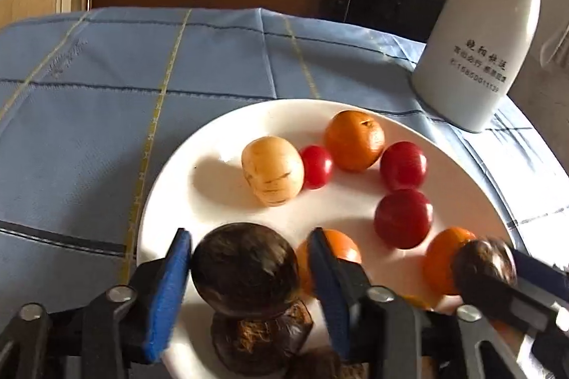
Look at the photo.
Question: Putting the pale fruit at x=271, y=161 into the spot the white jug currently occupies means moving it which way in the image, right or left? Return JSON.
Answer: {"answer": "right"}

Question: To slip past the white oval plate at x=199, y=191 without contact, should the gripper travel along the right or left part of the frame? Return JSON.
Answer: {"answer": "right"}

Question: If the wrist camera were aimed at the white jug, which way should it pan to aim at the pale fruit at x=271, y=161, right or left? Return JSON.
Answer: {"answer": "left"}

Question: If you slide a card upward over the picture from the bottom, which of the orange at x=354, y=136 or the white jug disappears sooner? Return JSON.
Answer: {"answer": "the orange"}

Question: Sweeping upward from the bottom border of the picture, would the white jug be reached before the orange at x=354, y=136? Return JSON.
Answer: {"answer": "no"}

